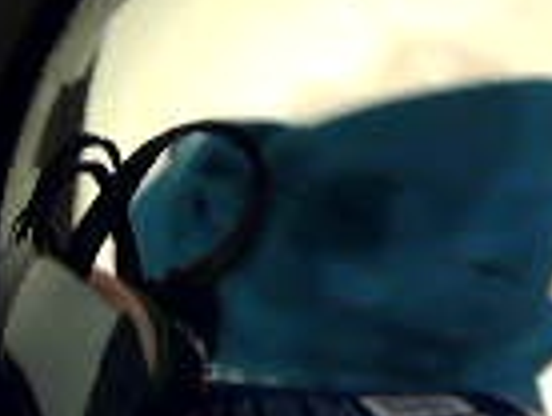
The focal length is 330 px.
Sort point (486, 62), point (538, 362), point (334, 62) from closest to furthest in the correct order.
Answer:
point (538, 362), point (486, 62), point (334, 62)

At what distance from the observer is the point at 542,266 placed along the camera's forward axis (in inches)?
5.58

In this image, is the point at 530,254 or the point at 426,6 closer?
the point at 530,254

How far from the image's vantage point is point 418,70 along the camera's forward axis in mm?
206

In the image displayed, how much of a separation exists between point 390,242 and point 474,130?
0.083 m

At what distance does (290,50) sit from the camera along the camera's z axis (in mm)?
258

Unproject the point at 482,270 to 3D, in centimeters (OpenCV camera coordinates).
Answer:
(11.5, 3.5, 15.9)

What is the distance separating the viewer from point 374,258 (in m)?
0.189

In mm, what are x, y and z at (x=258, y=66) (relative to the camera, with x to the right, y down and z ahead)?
(-28, -109, 267)

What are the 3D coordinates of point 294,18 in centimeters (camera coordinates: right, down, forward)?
(-0.9, -15.4, 26.7)

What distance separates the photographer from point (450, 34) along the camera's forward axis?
20.0cm

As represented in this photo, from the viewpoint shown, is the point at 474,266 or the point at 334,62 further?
the point at 334,62

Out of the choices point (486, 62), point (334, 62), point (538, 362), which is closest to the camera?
point (538, 362)

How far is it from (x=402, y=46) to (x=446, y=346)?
0.208 m

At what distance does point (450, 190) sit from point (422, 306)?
0.230 ft

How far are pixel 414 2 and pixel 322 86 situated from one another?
97mm

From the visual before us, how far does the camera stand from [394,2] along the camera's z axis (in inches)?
9.02

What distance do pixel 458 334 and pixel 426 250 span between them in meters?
0.055

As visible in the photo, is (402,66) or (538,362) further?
(402,66)

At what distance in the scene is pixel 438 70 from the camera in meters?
0.200

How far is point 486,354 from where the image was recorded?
158 mm

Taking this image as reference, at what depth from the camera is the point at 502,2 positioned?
0.190 metres

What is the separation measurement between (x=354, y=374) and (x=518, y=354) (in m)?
0.110
